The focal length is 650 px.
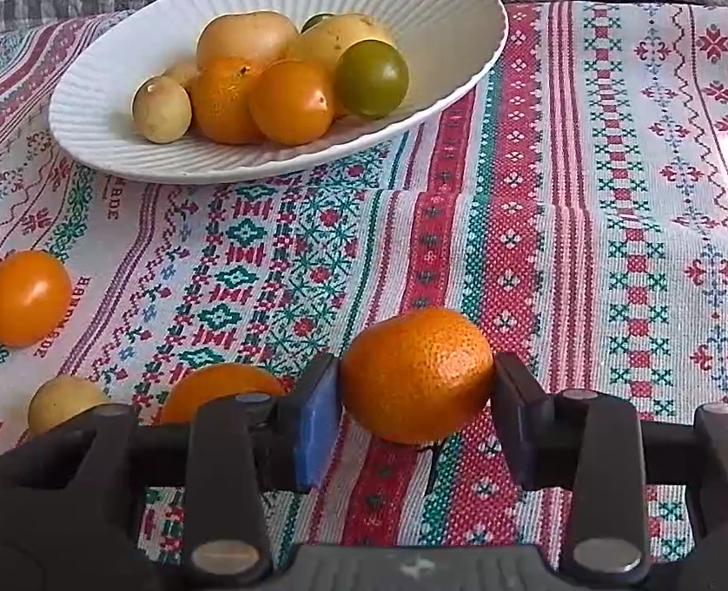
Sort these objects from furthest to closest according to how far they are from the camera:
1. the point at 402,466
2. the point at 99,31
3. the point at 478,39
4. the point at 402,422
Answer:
1. the point at 99,31
2. the point at 478,39
3. the point at 402,466
4. the point at 402,422

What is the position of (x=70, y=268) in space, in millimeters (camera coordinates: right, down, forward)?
(-122, -8, 249)

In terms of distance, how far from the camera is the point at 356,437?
0.581ft

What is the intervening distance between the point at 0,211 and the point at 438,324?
24.2 cm

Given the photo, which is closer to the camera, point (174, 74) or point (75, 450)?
point (75, 450)

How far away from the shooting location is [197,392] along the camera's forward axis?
0.17 meters

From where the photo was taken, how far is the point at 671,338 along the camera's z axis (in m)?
0.18

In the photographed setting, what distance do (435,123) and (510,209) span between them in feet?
0.25

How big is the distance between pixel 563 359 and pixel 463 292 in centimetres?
4.0

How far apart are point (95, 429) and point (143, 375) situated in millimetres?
121

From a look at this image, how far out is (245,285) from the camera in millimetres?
227

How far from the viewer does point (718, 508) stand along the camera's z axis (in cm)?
6.9

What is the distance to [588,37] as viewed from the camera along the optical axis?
0.28m

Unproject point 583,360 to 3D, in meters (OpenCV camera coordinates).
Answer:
(0.064, 0.020, 0.183)

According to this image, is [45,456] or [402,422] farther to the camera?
[402,422]

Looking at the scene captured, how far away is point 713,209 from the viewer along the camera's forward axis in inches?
8.33

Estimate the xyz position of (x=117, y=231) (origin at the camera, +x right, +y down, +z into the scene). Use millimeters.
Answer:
(-103, -25, 256)

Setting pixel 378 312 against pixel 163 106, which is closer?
pixel 378 312

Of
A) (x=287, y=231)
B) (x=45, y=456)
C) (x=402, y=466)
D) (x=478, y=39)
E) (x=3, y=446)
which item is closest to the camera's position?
(x=45, y=456)

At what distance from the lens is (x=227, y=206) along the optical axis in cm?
24.1

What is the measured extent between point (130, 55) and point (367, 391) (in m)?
0.26

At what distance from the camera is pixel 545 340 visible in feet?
0.62

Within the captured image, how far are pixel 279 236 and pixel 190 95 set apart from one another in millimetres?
80
